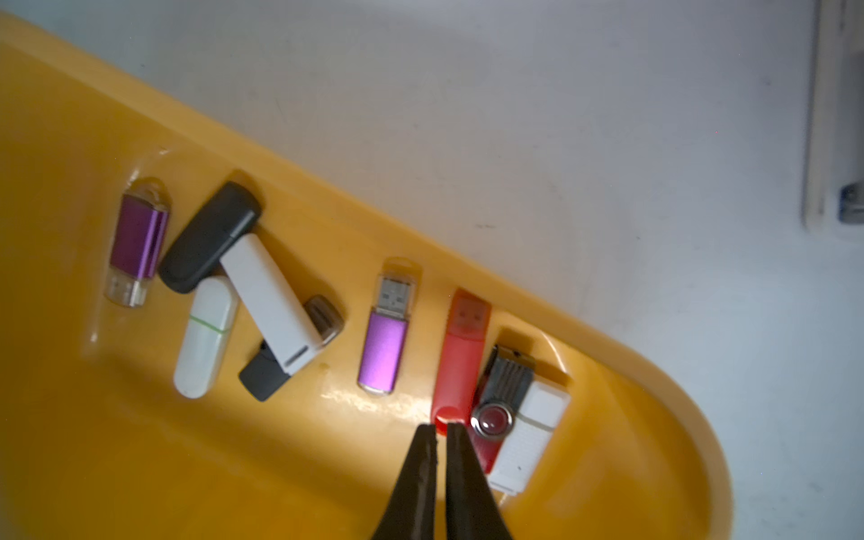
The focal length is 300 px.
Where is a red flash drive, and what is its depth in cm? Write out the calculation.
Pixel: (460, 355)
Edge pixels: (440, 358), (480, 366)
Apparent size = √((480 − 440)² + (366 − 358)²) = 41 px
Physical size ≈ 1.7 cm
Distance from the camera = focal length × physical size ÷ apparent size = 300 × 1.7 ÷ 41 = 12.4 cm
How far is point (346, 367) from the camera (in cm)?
14.4
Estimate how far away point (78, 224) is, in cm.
13.1
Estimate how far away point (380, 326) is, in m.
0.130
